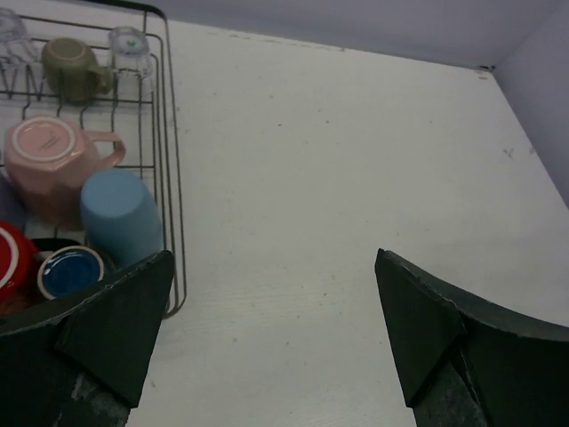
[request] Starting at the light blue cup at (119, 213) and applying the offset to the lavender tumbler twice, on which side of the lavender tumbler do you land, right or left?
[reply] left
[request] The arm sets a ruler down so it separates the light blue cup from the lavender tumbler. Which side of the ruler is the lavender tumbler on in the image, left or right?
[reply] left
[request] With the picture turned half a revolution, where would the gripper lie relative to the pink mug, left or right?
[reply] left
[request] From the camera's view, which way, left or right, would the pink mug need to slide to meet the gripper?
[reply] right
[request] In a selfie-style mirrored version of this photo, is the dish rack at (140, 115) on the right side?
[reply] yes
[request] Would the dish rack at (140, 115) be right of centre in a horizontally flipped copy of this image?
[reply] yes
